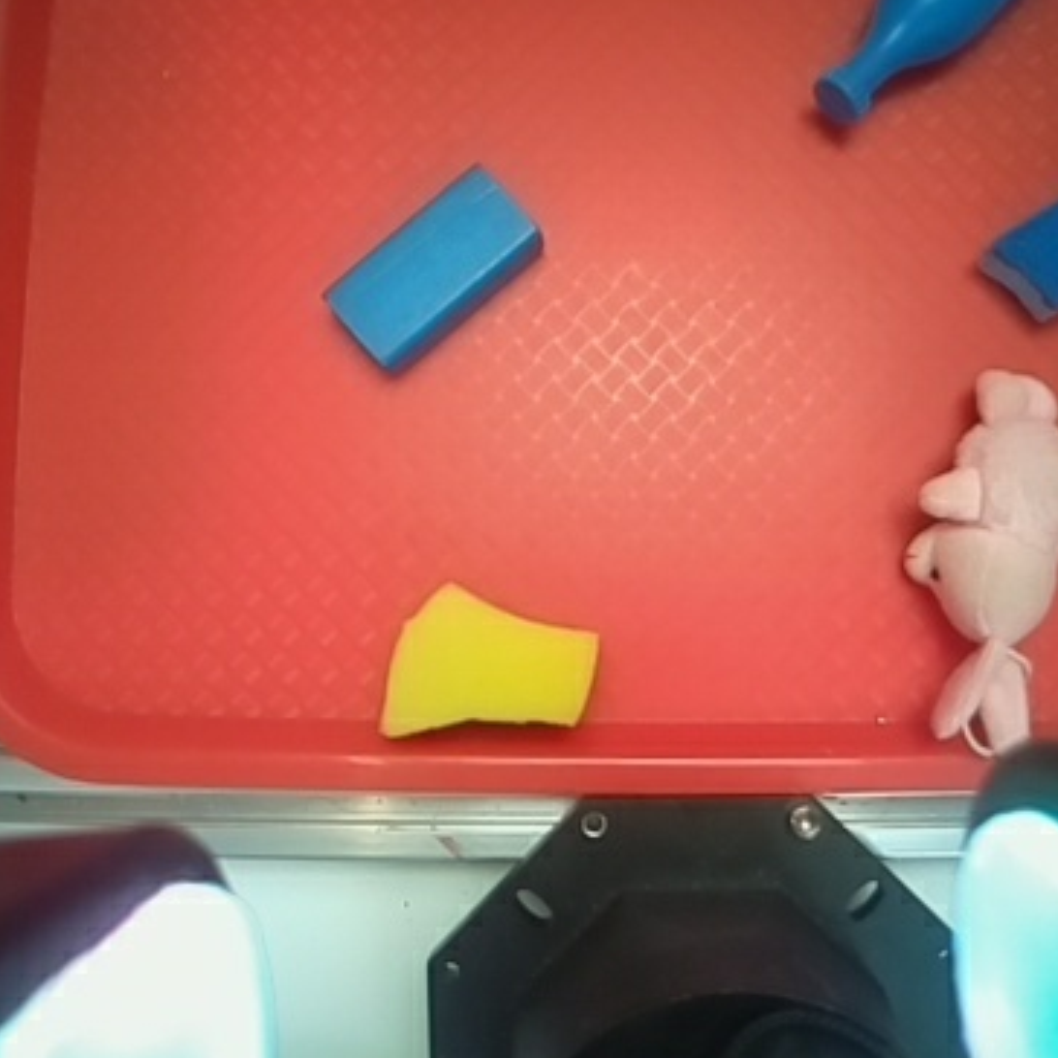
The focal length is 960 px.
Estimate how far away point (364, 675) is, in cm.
28.7
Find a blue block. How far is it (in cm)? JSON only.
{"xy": [431, 268], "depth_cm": 28.5}
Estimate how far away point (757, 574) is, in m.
0.292
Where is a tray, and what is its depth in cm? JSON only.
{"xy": [614, 739], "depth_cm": 27.9}
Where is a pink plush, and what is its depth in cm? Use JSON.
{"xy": [1004, 536], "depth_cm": 26.1}
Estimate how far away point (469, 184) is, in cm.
28.5
